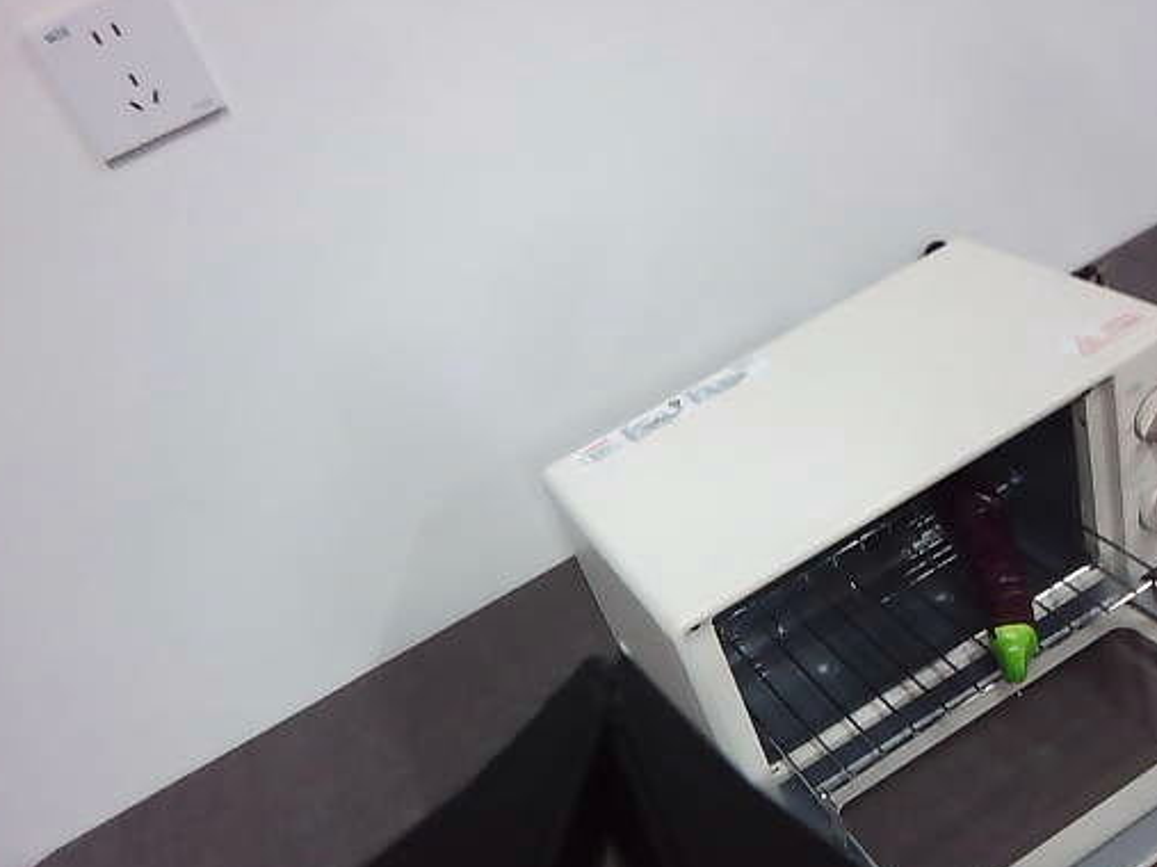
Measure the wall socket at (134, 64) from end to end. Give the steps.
Actual size ≈ 8.8 cm
Endpoints: (65, 99), (191, 36)
Size in pixels = √((191 - 65)² + (99 - 36)²) = 141 px
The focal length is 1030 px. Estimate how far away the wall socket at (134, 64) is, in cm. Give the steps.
Depth = focal length × actual size / size in pixels = 1030 × 8.8 / 141 = 64.3 cm
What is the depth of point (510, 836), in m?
0.086
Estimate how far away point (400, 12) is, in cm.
70.6
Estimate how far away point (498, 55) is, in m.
0.743
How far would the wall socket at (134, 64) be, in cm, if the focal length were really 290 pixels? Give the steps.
Depth = focal length × actual size / size in pixels = 290 × 8.8 / 141 = 18.1 cm
